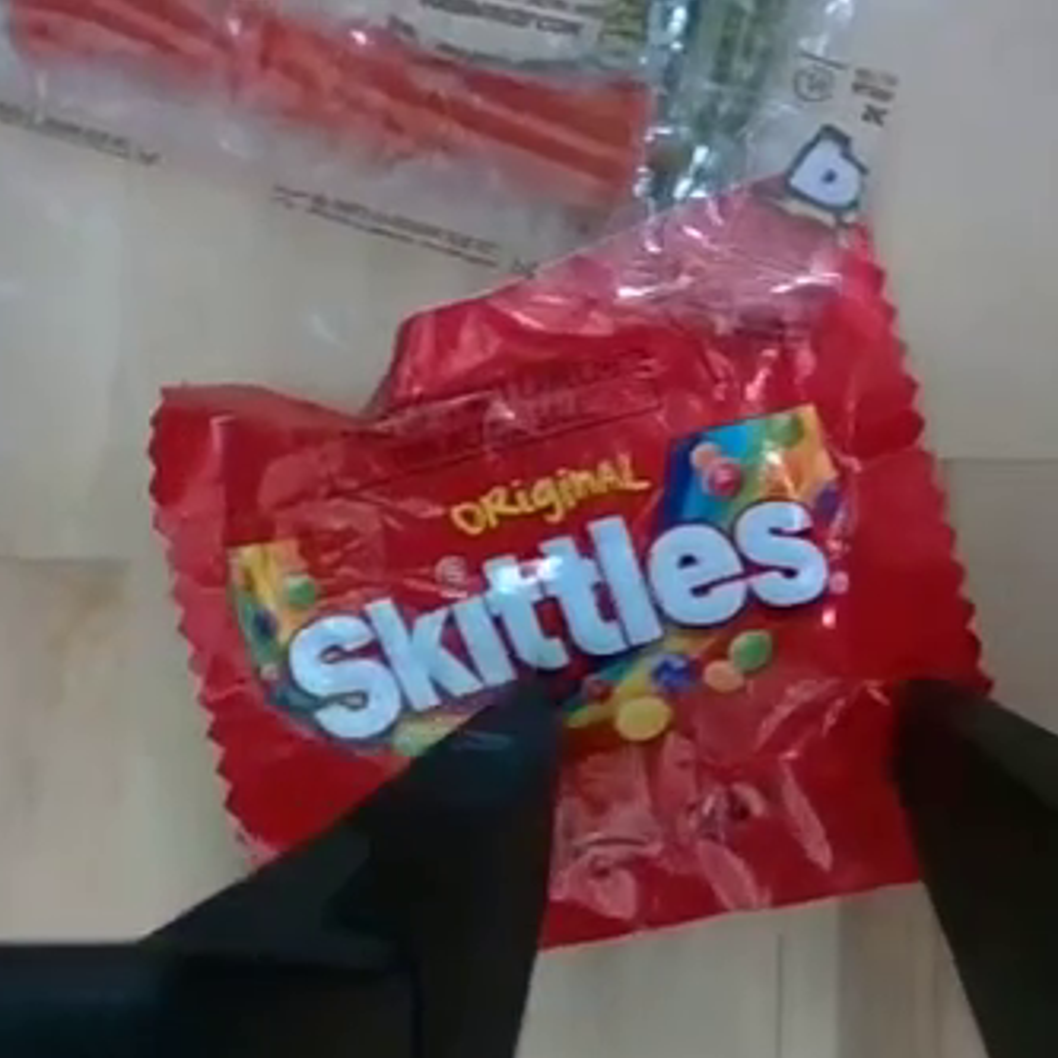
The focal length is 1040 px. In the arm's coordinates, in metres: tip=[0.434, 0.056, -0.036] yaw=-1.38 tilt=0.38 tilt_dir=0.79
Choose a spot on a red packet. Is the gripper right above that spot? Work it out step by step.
Red packet: pixel (624, 506)
Where the gripper would land: (761, 738)
Offset right in the picture ≈ -0.011 m
Offset up in the picture ≈ 0.024 m
Picture right, in the arm's axes = (cos(yaw), sin(yaw)) = (cos(-1.38), sin(-1.38)) = (0.190, -0.982)
Picture up, in the arm's axes = (-sin(yaw), cos(yaw)) = (0.982, 0.190)
Move = offset right × picture right + offset up × picture up = -0.011 × (0.190, -0.982) + 0.024 × (0.982, 0.190) = (0.021, 0.015) m
Goal = tip + move = (0.434, 0.056) + (0.021, 0.015) = (0.455, 0.071) m
Length of the move = √(0.021² + 0.015²) = 0.026 m
Lined up (within 0.02 m)? 0.026 ≥ 0.02, so no
